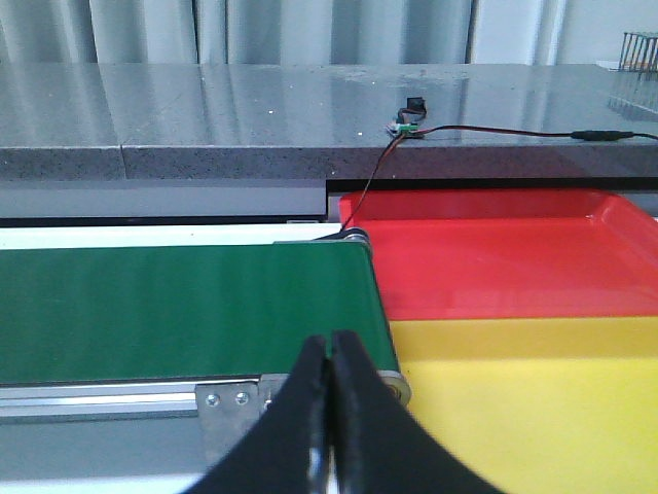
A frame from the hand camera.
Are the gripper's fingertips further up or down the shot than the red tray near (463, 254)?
In the shot, the gripper's fingertips appear further down.

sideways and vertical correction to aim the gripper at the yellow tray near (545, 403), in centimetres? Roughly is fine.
Move 14cm right and 16cm down.

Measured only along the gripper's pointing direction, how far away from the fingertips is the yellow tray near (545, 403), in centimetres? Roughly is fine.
Estimated 18cm.

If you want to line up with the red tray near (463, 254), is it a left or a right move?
Right, judging by the image.

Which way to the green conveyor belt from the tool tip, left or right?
I'm going with left.

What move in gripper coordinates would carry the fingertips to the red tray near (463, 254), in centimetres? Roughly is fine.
Move 14cm right, 14cm down and 40cm forward.

